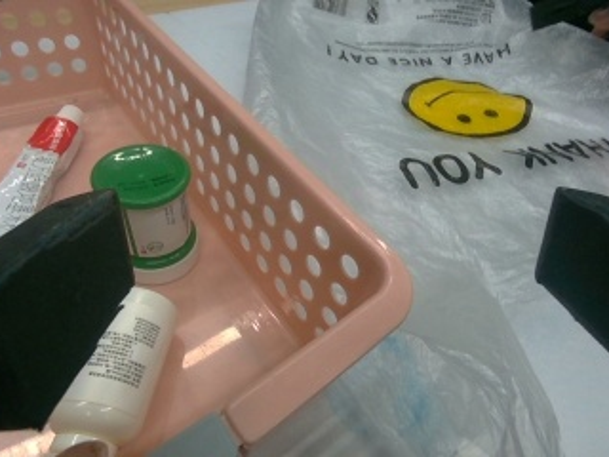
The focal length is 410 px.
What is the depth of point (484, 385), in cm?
19.2
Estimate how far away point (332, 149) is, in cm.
29.3
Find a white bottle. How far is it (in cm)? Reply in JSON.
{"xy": [99, 414], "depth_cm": 13.4}
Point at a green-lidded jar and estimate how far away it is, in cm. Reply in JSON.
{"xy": [143, 170], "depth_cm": 17.5}
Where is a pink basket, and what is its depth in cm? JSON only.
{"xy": [292, 296], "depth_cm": 17.9}
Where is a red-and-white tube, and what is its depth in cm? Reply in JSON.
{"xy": [21, 195], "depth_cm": 20.5}
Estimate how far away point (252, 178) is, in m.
0.171
